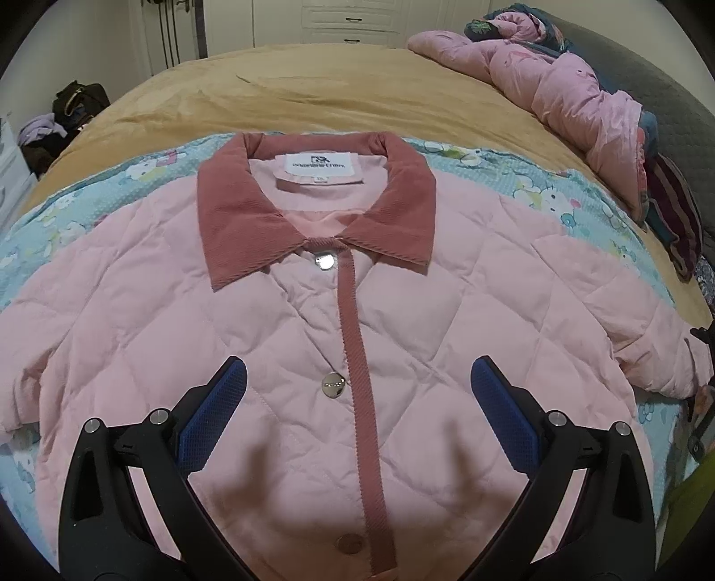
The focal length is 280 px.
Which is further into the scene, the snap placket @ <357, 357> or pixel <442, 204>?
Pixel <442, 204>
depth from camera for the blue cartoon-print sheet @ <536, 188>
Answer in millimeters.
334 millimeters
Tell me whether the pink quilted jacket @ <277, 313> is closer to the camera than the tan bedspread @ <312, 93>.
Yes
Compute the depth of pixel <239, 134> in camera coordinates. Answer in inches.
9.9 inches
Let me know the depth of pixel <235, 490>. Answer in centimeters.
11.3 centimeters
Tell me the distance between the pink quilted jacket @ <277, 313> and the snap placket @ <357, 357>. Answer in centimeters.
6.0 centimeters
